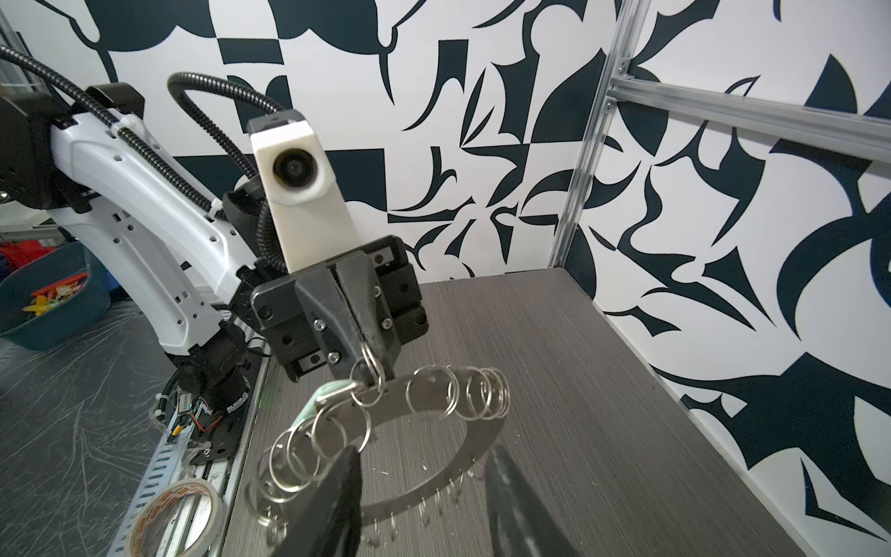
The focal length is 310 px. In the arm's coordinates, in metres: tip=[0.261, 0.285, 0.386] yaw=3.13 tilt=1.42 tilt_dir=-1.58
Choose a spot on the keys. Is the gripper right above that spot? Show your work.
Keys: pixel (327, 392)
Going straight down, the gripper lands: below the picture
Gap right in the picture ~ -0.038 m
Gap up in the picture ~ 0.032 m
Picture right, in the arm's axes = (cos(yaw), sin(yaw)) = (cos(3.13), sin(3.13)) = (-1.000, 0.012)
Picture up, in the arm's axes = (-sin(yaw), cos(yaw)) = (-0.012, -1.000)
Move = gap right * picture right + gap up * picture up = -0.038 * (-1.000, 0.012) + 0.032 * (-0.012, -1.000) = (0.038, -0.032) m
New position = tip + move = (0.261, 0.285) + (0.038, -0.032) = (0.299, 0.253) m
Distance to move = sqrt(0.038**2 + (-0.032)**2) = 0.050 m
Lined up (within 0.02 m)? 0.050 >= 0.02, so no
